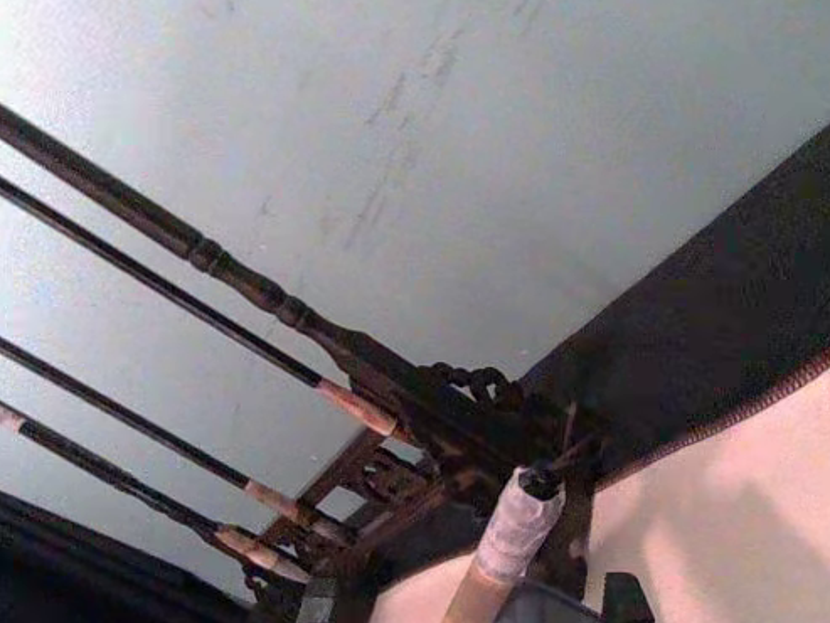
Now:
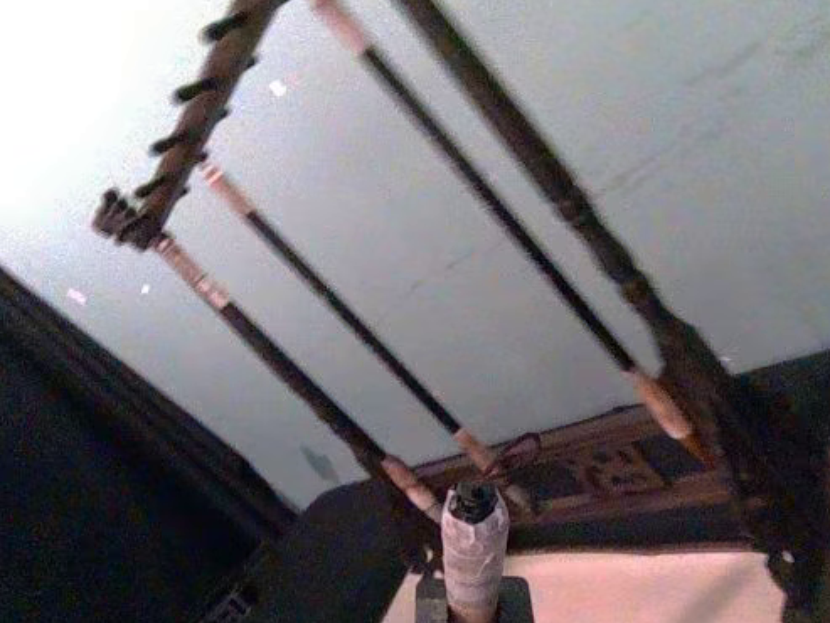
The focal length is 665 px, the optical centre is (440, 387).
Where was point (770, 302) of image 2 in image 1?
[530, 290]
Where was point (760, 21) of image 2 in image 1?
[396, 55]
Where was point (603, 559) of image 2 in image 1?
[443, 570]
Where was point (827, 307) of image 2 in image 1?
[576, 280]
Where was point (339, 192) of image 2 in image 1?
[150, 295]
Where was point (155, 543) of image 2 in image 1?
out of view
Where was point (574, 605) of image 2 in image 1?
[423, 621]
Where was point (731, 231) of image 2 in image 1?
[468, 237]
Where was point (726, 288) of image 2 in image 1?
[491, 288]
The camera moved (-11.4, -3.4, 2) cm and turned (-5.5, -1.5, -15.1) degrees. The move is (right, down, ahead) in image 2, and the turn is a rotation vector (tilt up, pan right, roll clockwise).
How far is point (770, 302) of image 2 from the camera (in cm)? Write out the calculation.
In image 1: (530, 290)
Lens distortion: small
Without the rotation = (530, 290) rotated by (5.5, 1.5, 15.1) degrees = (580, 254)
Parallax in x = 580 − 770 = -190 px
Pixels from centre = 580 − 440 = 140 px
Depth = (focal length × move right − pixels from centre × move ahead) ÷ parallax = (665 × (-11.4) − 140 × 2) ÷ (-190) = (-7581 − 280) ÷ (-190) = -7861 ÷ (-190) = 41.4 cm
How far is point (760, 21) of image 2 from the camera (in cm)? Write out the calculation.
In image 1: (396, 55)
Lens distortion: small
Without the rotation = (396, 55) rotated by (5.5, 1.5, 15.1) degrees = (513, -26)
Parallax in x = 513 − 760 = -247 px
Pixels from centre = 513 − 440 = 73 px
Depth = (focal length × move right − pixels from centre × move ahead) ÷ parallax = (665 × (-11.4) − 73 × 2) ÷ (-247) = (-7581 − 146) ÷ (-247) = -7727 ÷ (-247) = 31.3 cm
